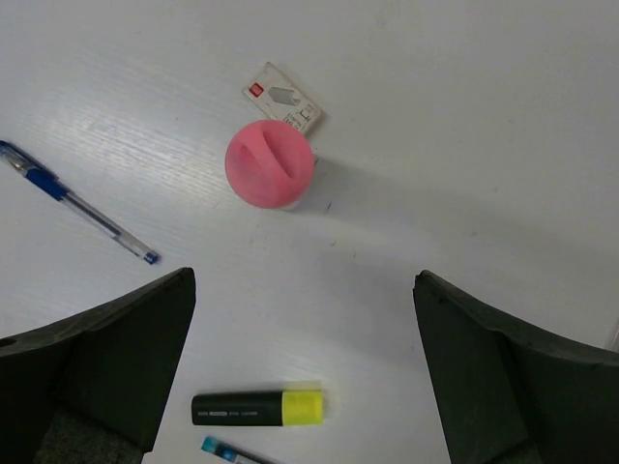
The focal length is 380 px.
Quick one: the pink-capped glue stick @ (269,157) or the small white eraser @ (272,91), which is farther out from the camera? small white eraser
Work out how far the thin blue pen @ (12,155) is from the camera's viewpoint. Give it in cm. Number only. 28.3
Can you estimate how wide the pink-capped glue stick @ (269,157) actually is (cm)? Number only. 4.0
